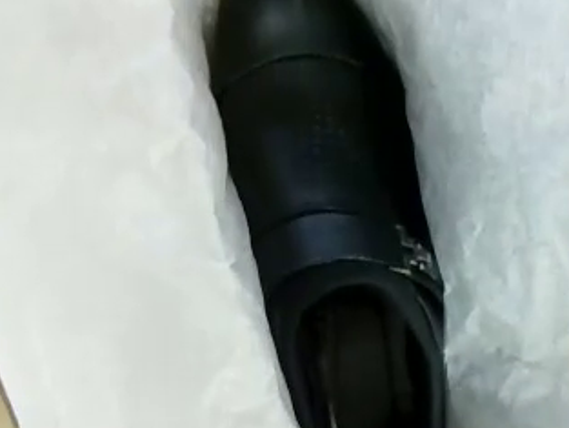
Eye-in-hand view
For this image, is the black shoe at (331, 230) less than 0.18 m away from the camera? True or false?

false

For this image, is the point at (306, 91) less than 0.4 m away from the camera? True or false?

true

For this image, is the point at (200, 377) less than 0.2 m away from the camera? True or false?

false

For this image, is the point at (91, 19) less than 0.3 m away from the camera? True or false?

true

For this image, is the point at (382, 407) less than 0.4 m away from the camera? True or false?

true

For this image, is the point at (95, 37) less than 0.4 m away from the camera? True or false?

true

